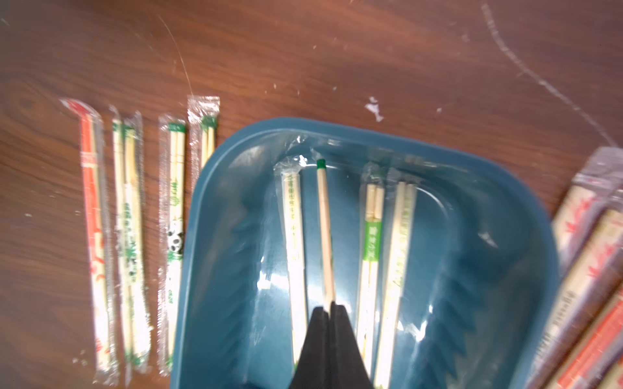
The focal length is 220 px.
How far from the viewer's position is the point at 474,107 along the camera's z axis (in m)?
0.153

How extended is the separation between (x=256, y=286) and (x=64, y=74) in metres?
0.251

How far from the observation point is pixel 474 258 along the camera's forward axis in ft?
0.439

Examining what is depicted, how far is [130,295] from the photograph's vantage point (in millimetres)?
200

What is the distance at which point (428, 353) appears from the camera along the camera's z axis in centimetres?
15.6

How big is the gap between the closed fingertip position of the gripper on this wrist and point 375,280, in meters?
0.077

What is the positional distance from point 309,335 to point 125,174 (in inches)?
8.57

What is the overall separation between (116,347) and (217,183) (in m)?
0.214

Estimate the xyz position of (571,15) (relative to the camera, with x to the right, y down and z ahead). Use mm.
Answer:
(166, -111, 142)

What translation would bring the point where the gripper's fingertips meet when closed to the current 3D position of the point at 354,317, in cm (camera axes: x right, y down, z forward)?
(2.3, 3.5, 7.2)

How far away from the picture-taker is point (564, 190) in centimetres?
14.7

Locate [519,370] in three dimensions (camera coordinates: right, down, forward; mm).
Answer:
(89, 72, 96)

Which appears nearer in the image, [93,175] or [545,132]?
[545,132]

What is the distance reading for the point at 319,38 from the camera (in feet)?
0.547

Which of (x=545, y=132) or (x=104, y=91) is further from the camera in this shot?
(x=104, y=91)

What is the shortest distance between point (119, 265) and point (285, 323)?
162mm

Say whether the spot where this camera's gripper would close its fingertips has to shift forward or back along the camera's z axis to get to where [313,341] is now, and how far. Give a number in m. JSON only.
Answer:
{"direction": "back", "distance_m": 0.024}

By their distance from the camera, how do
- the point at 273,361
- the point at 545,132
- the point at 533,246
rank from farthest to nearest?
the point at 273,361 → the point at 545,132 → the point at 533,246

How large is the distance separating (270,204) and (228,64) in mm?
113

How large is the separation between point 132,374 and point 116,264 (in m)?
0.099

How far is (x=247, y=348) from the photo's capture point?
182mm

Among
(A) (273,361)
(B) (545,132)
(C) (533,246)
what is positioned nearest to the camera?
(C) (533,246)

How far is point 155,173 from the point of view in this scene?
19.1 centimetres

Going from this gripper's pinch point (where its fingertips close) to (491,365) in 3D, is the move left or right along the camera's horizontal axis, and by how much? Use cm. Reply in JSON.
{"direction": "right", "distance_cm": 8.1}

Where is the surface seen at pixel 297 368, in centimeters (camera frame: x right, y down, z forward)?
(-0.6, 4.5, 6.1)

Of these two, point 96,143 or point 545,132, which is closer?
point 545,132

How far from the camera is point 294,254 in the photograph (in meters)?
0.168
